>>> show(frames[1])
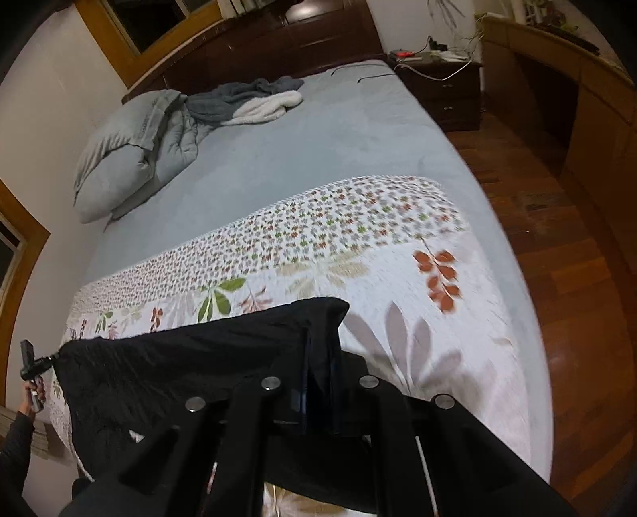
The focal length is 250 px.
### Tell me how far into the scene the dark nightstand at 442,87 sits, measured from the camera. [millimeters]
973 mm

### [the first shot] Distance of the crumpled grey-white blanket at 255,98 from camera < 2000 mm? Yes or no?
Yes

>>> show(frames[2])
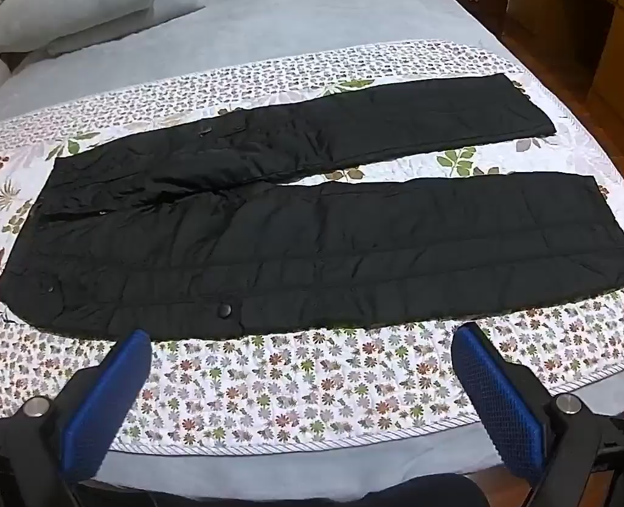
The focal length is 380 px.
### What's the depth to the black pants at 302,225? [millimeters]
475 mm

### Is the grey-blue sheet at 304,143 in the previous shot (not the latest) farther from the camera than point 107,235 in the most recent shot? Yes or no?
Yes

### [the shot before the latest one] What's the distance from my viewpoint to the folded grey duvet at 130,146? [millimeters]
728 mm

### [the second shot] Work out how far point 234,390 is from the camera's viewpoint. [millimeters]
373 mm

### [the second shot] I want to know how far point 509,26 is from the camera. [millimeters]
1804 mm

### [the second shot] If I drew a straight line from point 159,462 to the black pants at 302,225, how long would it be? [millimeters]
336 mm

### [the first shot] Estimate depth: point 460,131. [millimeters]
1182 mm

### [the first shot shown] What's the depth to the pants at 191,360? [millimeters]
228 mm

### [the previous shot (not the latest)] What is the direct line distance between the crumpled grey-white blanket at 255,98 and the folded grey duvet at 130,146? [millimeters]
581 mm

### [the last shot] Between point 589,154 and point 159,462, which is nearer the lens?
Point 159,462

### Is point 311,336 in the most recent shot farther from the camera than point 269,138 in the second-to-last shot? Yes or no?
No

